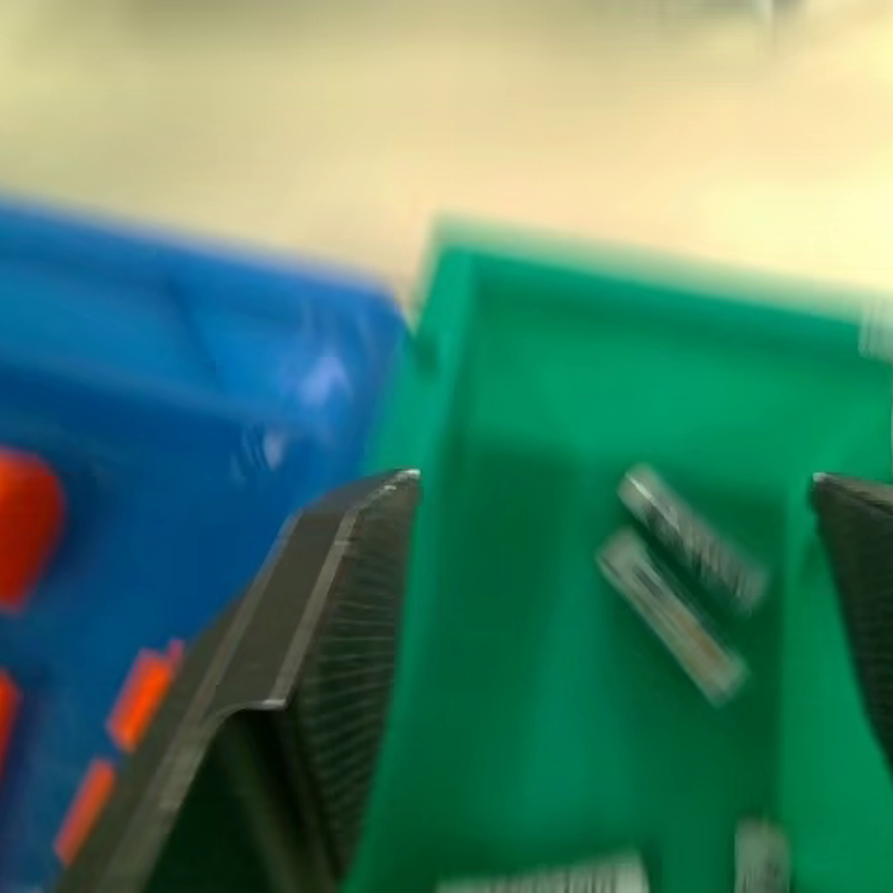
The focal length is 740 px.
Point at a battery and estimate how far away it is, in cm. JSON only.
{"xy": [719, 566], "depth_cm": 20.4}
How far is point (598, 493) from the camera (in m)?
0.214
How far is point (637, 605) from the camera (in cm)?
20.2
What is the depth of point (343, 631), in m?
0.070
